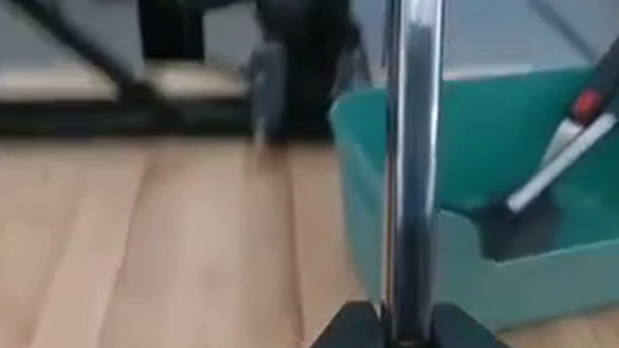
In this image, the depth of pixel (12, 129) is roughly 740 mm.
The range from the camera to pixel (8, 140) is 737 mm.
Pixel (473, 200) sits 627 mm from the camera.
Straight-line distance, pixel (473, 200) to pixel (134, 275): 285 mm.
